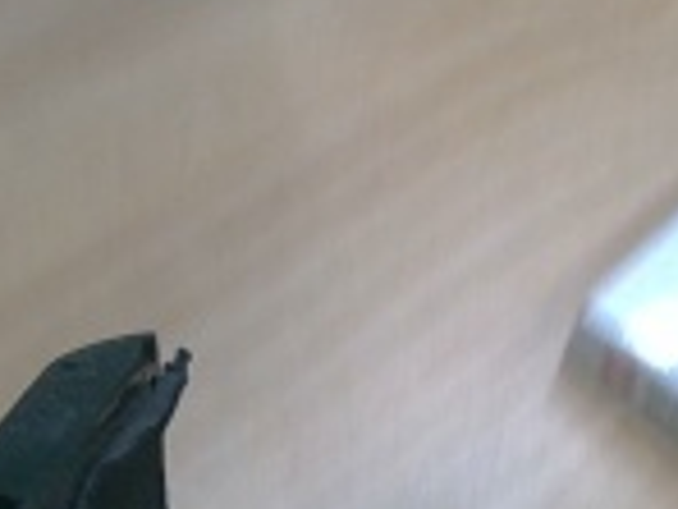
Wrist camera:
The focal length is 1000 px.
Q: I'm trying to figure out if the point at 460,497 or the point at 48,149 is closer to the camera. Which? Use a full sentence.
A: In this photo, of the point at 460,497 and the point at 48,149, the one closer to the camera is the point at 460,497.
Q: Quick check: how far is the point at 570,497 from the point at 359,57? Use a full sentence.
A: As the crow flies, the point at 570,497 to the point at 359,57 is 10.1 centimeters.
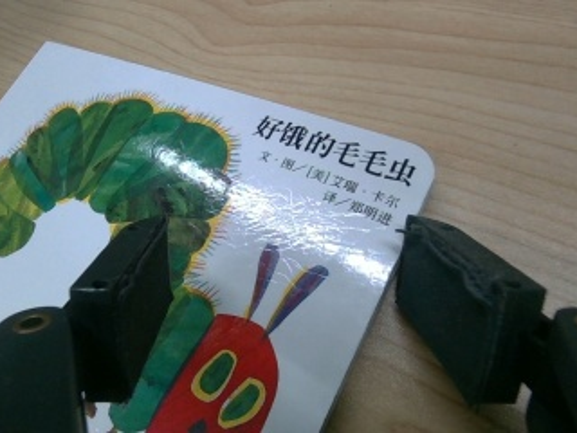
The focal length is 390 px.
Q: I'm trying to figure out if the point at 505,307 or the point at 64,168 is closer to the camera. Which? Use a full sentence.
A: In this photo, of the point at 505,307 and the point at 64,168, the one closer to the camera is the point at 505,307.
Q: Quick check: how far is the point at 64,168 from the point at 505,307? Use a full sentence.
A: As the crow flies, the point at 64,168 to the point at 505,307 is 14.8 centimeters.
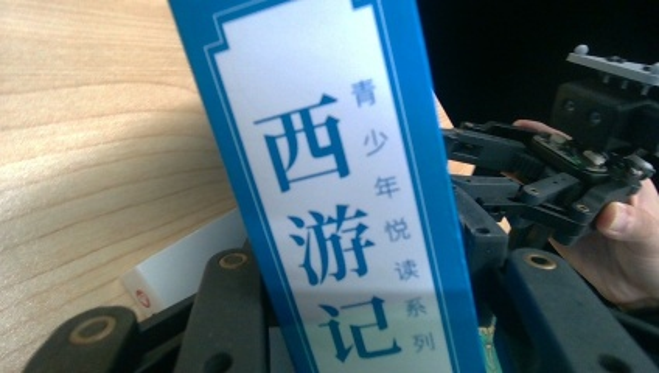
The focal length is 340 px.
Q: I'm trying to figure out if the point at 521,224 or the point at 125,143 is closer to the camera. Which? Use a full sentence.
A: In this photo, of the point at 521,224 and the point at 125,143, the one closer to the camera is the point at 125,143.
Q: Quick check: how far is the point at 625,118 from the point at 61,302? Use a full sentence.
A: As the crow flies, the point at 625,118 to the point at 61,302 is 26.5 centimeters.
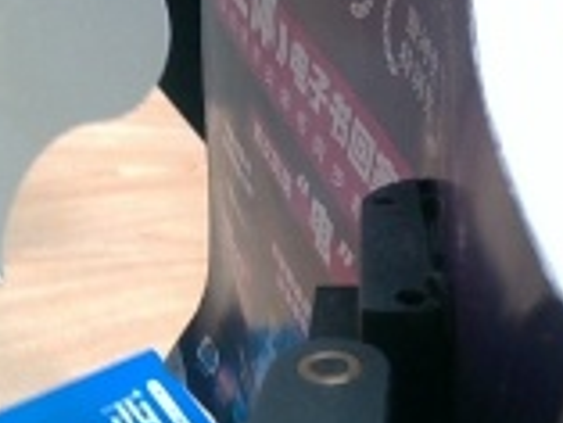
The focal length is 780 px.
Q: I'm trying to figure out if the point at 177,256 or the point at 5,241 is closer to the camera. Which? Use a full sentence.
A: In this photo, of the point at 177,256 and the point at 5,241, the one closer to the camera is the point at 5,241.
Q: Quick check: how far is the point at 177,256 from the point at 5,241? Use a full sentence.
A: As the crow flies, the point at 177,256 to the point at 5,241 is 12.9 centimeters.
